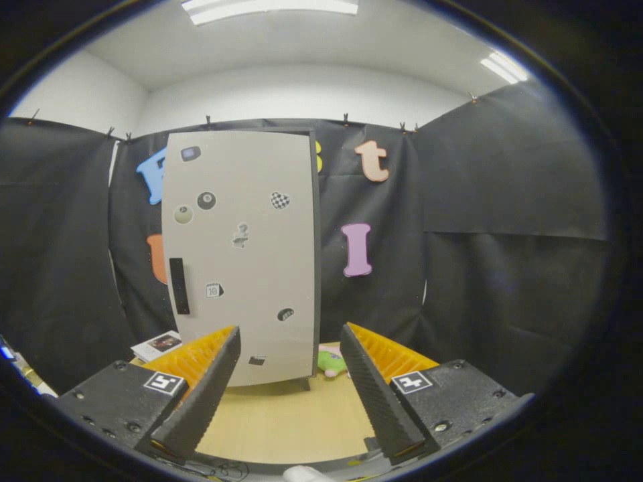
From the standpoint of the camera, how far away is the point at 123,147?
3.050 ft

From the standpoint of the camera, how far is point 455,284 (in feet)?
3.361

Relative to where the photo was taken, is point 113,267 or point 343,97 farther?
point 343,97

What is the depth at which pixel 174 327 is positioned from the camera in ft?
3.300

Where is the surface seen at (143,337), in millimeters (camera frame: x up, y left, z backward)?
(-724, 1119, -932)

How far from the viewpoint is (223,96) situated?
1155mm

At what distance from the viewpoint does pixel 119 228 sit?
36.26 inches

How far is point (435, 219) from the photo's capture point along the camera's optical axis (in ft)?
3.831

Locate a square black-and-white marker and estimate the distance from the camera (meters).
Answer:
(164, 383), 0.053 meters

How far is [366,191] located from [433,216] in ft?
1.441

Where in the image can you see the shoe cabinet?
[244,258]

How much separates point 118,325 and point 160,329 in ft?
1.012

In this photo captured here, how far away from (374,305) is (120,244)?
1629mm

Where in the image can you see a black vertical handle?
[178,285]

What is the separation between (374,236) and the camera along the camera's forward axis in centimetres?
123.2

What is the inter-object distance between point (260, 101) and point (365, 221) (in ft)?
3.820

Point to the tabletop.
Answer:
(285,422)

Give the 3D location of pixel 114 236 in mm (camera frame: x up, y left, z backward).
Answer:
(50, 1244, -898)

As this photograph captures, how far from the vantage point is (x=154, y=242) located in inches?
39.63
